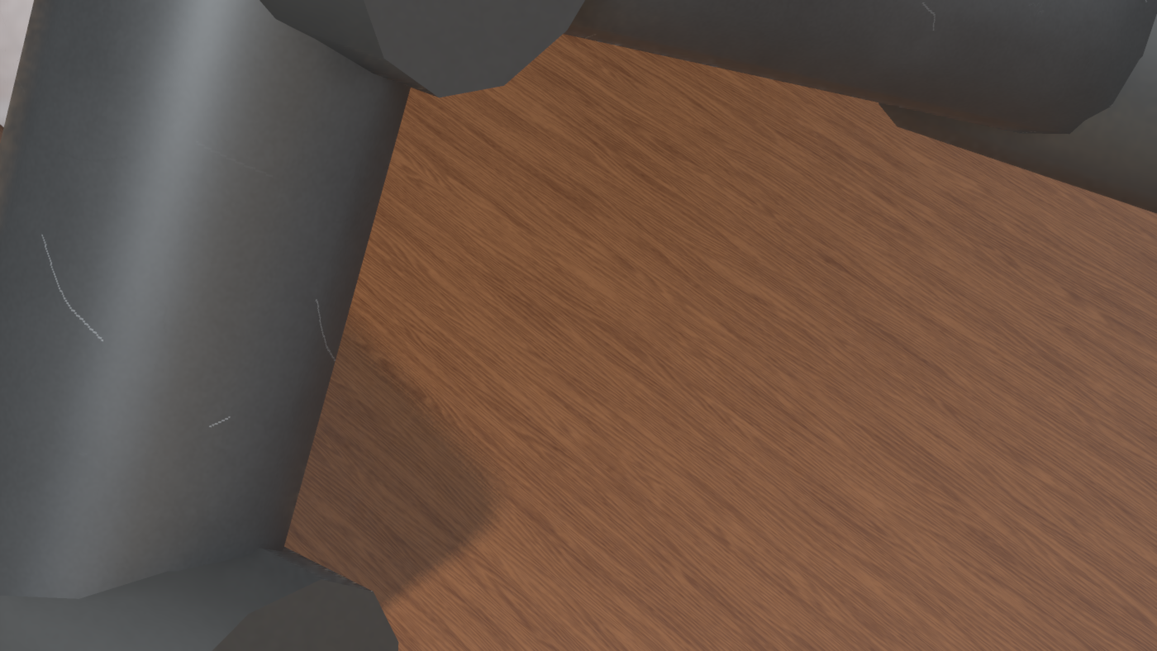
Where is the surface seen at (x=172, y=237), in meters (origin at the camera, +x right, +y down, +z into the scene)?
(-0.059, -0.013, 0.307)

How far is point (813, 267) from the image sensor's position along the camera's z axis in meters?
2.114

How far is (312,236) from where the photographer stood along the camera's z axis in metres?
0.317

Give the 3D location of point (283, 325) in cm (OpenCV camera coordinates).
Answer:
(-4.5, 0.0, 31.9)

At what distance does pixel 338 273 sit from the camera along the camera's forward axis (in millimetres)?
326

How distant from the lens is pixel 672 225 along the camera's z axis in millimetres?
2174

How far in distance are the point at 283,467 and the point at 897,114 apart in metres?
0.219

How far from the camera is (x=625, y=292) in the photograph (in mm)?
2098

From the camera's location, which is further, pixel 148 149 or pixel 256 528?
pixel 256 528

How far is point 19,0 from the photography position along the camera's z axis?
210.9 cm

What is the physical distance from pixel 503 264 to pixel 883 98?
1.713m

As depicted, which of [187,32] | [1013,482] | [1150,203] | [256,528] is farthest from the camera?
[1013,482]

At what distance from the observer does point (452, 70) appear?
12.18 inches

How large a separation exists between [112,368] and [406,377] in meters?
1.711

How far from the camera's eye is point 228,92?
30.3cm

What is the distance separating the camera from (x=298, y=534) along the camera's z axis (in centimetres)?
187.1

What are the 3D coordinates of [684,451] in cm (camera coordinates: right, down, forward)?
(9.7, 11.5, 192.7)

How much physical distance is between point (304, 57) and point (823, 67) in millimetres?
129

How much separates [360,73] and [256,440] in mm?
59

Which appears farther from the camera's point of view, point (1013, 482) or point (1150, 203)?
point (1013, 482)

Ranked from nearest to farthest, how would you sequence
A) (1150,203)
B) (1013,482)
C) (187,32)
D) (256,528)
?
(187,32)
(256,528)
(1150,203)
(1013,482)

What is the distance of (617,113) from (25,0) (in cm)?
64.1
